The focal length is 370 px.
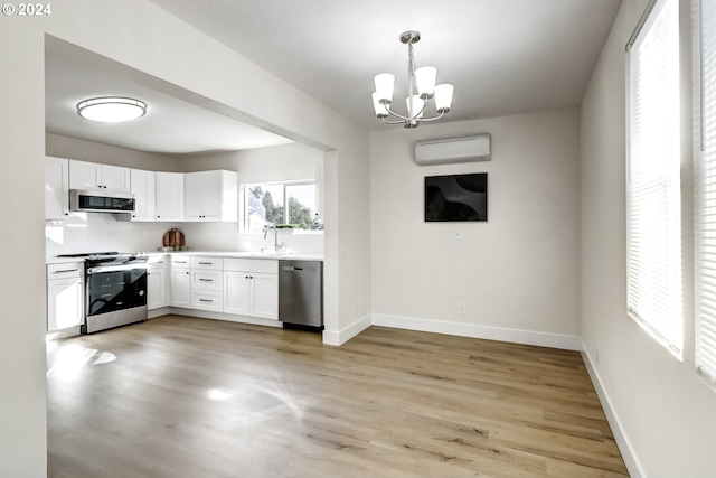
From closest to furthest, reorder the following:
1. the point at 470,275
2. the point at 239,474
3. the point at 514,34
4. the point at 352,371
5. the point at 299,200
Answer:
1. the point at 239,474
2. the point at 514,34
3. the point at 352,371
4. the point at 470,275
5. the point at 299,200

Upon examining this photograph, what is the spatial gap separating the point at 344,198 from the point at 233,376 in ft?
7.13

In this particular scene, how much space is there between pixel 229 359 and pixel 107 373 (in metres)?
1.06

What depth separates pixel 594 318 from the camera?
3039 mm

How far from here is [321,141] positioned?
378cm

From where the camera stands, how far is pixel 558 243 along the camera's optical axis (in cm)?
400

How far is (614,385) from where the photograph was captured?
2.35m

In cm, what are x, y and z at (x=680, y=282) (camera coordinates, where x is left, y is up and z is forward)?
(-118, -16, 134)

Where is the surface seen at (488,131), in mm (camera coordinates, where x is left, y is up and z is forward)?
(-1530, 1261, 4293)

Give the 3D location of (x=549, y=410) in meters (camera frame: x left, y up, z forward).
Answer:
(-1.38, -1.23, 2.63)

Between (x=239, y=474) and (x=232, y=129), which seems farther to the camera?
(x=232, y=129)

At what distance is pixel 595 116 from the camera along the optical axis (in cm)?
294

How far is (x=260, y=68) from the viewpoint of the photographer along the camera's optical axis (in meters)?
2.91

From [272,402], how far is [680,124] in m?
2.85

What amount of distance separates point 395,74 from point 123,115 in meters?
2.74

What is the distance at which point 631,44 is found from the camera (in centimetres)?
189

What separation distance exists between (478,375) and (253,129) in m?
3.76

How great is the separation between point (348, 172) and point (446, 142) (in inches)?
47.5

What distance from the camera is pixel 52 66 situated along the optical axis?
2838mm

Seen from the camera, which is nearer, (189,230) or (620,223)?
(620,223)

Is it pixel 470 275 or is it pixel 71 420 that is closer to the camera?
pixel 71 420

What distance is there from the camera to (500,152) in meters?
4.24

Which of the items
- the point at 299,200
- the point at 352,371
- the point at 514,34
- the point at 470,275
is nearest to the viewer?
the point at 514,34
